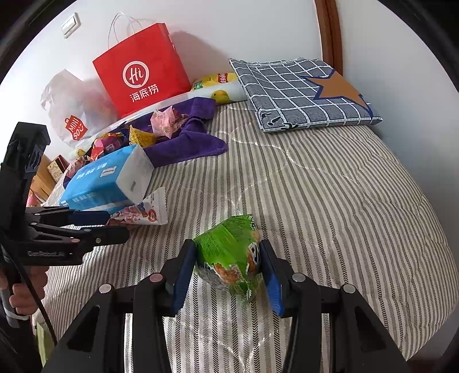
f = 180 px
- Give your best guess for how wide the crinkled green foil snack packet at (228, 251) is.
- About 4 cm
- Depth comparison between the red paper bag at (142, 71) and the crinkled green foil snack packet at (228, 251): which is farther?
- The red paper bag
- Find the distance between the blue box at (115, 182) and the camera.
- About 17 cm
